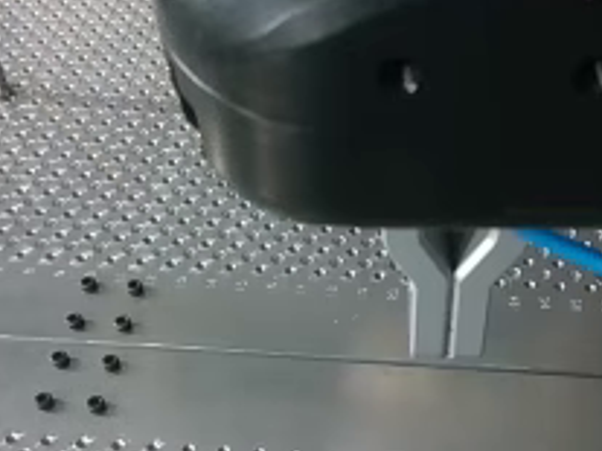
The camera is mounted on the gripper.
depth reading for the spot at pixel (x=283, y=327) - 55.8 centimeters
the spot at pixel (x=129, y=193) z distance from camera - 65.2 centimeters
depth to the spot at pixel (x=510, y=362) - 52.9 centimeters
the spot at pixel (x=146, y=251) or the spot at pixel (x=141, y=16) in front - The spot at pixel (x=146, y=251)
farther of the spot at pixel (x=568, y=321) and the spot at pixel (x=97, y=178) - The spot at pixel (x=97, y=178)
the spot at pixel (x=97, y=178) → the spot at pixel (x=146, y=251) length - 8.6 centimeters
